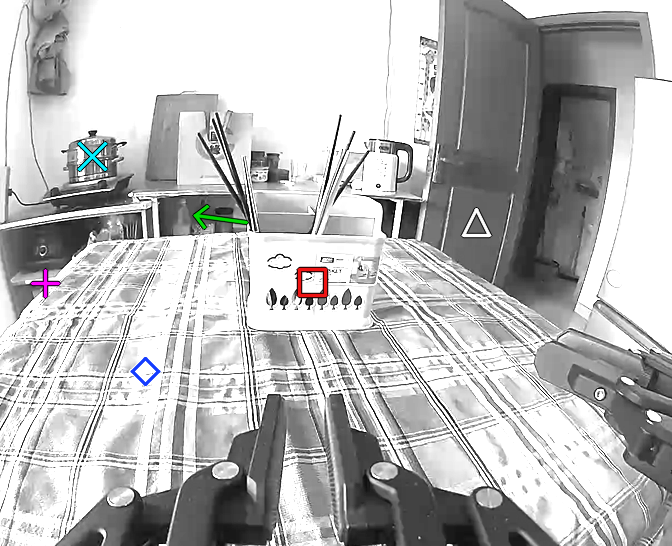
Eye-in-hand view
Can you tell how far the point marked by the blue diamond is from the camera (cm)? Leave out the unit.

27

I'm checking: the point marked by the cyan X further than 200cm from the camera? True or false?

False.

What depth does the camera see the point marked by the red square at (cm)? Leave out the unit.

37

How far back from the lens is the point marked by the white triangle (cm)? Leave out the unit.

171

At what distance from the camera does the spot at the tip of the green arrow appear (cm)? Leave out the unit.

151

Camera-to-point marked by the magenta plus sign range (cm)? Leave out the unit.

110

